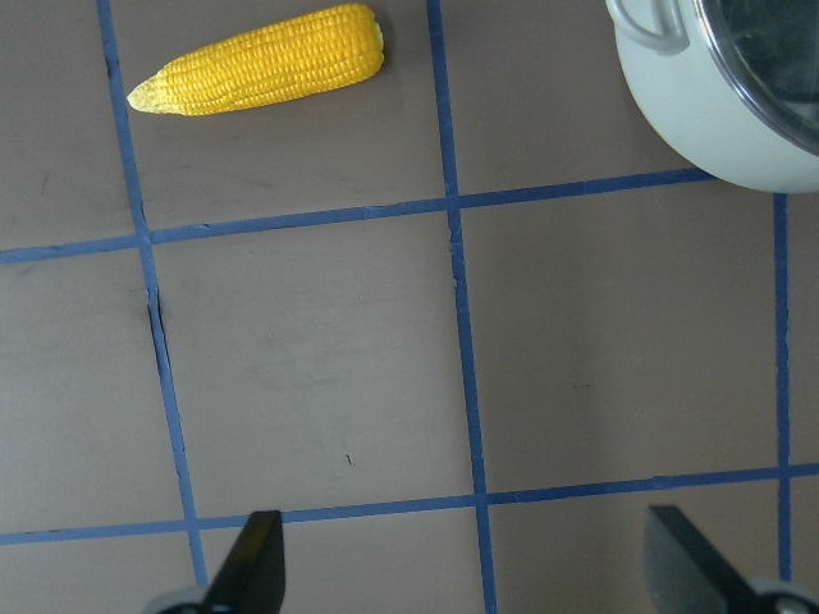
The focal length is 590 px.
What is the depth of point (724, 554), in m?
0.478
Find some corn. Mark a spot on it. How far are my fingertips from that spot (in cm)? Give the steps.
Where the fingertips would meet: pixel (458, 521), depth: about 16.0 cm
Corn: pixel (262, 65), depth: about 39.4 cm
Ahead = object depth - fingertip depth = 39.4 - 16.0 = 23.4 cm
Right of the fingertips: about -11.3 cm
Down from the fingertips: about -21.8 cm
Total distance = sqrt(ahead^2 + right^2 + down^2) = sqrt(23.4^2 + (-11.3)^2 + (-21.8)^2) = 33.9 cm
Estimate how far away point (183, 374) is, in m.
0.474
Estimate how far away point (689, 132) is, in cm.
35.7
